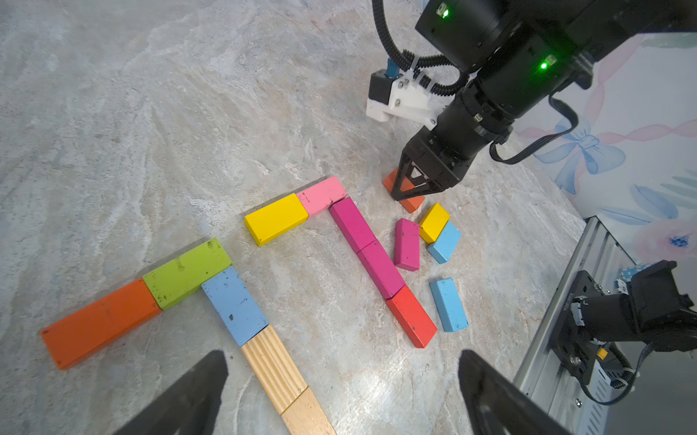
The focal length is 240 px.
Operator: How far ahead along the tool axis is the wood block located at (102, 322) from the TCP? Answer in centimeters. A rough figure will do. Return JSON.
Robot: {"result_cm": 6}
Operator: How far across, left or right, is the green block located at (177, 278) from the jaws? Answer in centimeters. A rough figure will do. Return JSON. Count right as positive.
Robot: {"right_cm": -13}
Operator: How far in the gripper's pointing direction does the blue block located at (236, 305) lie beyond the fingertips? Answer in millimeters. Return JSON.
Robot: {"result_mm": 91}
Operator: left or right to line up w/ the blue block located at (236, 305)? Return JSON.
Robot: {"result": "left"}
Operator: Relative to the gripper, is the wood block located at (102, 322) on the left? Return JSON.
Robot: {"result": true}
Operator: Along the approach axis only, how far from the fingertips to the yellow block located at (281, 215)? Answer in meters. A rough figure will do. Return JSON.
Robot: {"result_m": 0.16}
